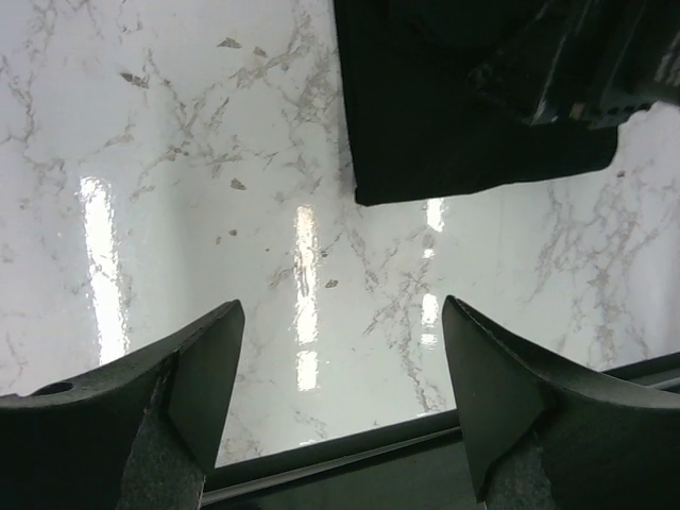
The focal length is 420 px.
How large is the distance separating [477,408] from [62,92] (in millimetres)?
276

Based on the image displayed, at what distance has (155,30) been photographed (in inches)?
9.97

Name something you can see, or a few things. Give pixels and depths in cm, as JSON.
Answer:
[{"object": "black shirt", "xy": [446, 128], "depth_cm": 33.9}]

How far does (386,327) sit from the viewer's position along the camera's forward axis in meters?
0.357

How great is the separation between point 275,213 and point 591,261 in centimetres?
34.7

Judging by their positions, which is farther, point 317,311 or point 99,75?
point 317,311

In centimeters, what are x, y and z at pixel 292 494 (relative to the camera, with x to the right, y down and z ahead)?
(-4.5, 20.2, 35.0)

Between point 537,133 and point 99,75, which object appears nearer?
point 99,75

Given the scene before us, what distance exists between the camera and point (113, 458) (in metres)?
0.066

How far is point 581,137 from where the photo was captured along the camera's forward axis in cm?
37.4

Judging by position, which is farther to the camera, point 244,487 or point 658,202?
point 658,202

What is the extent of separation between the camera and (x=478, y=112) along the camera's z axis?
1.114 feet

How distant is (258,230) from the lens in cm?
30.0

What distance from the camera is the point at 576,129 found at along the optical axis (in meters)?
0.370

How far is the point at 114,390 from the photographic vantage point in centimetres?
7.0

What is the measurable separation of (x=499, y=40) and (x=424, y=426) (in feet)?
1.134

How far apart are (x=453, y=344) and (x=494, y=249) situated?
27.7 cm

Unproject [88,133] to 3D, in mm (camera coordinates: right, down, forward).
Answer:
(-156, -75, 250)
